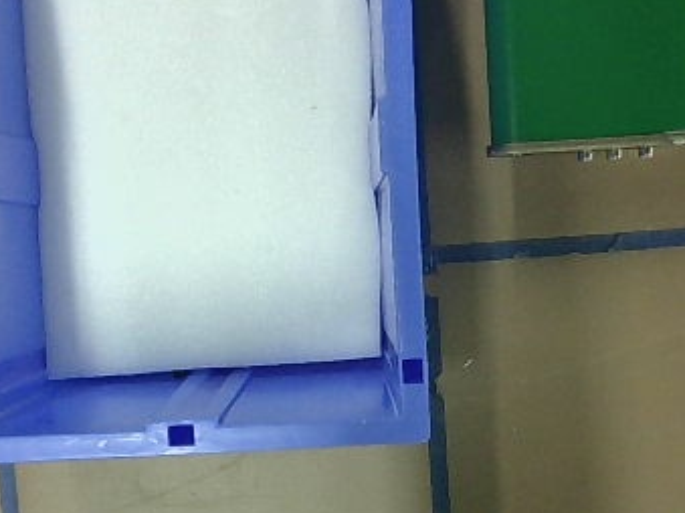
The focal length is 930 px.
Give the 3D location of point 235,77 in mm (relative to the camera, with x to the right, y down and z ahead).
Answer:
(-54, -90, 479)

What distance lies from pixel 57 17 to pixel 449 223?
22.8 centimetres

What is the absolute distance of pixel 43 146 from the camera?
478 millimetres

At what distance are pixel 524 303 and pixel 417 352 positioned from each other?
0.15 meters

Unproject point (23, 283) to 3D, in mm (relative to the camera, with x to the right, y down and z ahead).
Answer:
(-156, 14, 459)

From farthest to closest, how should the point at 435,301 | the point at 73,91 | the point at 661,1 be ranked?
the point at 435,301 → the point at 73,91 → the point at 661,1

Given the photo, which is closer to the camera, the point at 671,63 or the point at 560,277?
the point at 671,63

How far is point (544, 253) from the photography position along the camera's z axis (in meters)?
0.51

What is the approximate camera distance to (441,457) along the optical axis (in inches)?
20.43

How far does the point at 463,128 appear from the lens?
20.16 inches

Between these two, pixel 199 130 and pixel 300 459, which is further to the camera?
pixel 300 459

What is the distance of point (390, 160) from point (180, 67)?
6.01 inches

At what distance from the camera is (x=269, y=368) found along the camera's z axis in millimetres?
491

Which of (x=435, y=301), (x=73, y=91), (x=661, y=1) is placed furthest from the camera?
(x=435, y=301)

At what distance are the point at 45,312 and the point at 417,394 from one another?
0.21 metres

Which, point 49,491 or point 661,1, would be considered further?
point 49,491

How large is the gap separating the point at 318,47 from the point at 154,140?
0.10 metres

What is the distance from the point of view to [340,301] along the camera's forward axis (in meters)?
0.48

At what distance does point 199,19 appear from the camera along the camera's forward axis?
479 mm

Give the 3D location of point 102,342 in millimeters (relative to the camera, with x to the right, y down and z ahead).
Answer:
(-124, 44, 481)

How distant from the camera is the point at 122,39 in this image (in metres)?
0.48

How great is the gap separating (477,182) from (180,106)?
163 millimetres

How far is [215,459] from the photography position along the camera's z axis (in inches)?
20.52
